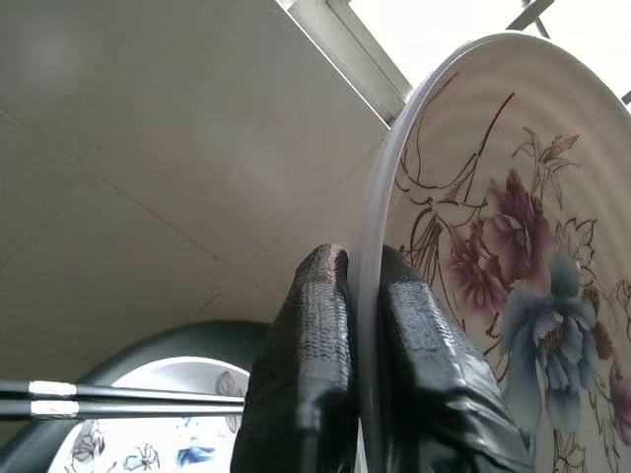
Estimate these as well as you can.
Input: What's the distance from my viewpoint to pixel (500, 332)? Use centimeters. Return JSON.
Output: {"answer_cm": 14.5}
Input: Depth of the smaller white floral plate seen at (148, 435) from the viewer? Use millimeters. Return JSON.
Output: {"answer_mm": 251}
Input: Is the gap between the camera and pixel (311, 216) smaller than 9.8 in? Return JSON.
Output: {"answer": false}
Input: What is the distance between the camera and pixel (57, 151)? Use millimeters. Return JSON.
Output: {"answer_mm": 391}
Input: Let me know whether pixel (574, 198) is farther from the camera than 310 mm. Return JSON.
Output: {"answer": false}
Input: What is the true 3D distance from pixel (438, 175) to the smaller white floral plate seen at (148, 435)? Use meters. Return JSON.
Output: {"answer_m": 0.238}
